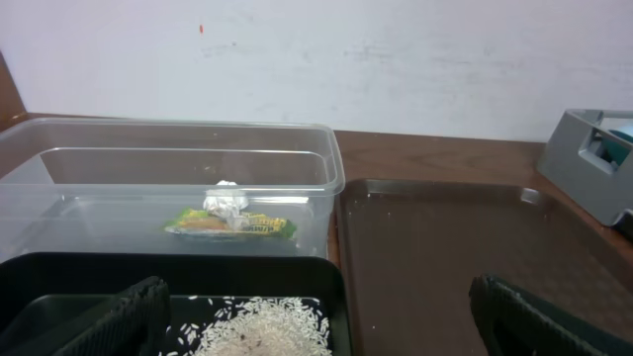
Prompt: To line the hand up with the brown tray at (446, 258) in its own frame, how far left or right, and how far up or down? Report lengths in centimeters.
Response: Right by 13.4 cm / down by 15.2 cm.

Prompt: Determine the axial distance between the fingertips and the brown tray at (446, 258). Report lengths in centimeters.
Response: 19.5 cm.

